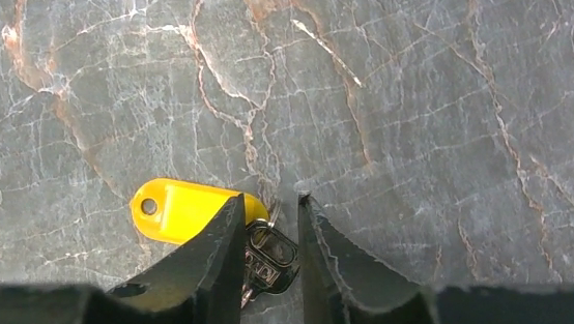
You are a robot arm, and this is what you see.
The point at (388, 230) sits 15.6 cm from the camera.
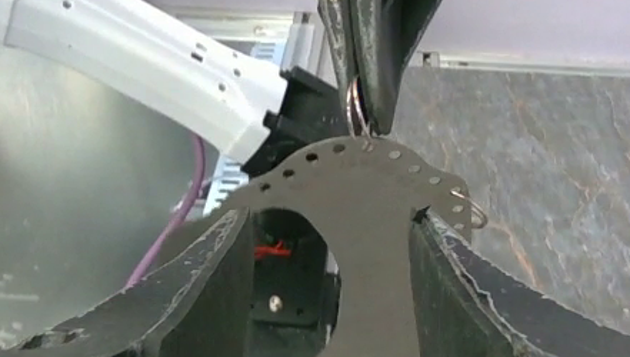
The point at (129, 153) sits 61.4 cm from the camera.
